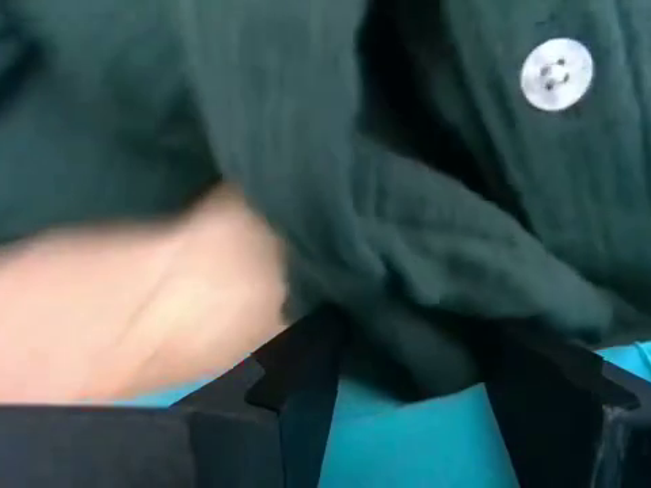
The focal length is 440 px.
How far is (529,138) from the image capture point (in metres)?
0.077

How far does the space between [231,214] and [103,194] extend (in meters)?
0.032

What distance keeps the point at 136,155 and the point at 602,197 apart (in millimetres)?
107

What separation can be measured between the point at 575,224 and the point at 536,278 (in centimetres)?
1.3

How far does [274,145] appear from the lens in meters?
0.082

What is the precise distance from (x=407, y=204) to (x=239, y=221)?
0.179ft

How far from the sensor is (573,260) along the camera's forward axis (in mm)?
86

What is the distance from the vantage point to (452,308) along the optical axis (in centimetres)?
8.6

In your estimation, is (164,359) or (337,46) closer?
(337,46)

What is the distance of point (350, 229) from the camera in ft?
0.272

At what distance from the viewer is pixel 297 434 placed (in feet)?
0.223

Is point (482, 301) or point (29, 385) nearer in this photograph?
point (482, 301)

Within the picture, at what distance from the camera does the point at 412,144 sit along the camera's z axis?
89mm

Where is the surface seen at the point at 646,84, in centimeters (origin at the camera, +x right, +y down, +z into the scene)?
(5.5, -2.7, 7.1)

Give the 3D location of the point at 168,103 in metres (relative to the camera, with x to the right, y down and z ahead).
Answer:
(-0.035, -0.031, 0.100)

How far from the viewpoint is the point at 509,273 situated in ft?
0.265

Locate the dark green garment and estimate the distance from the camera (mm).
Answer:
[392, 339], 91 mm
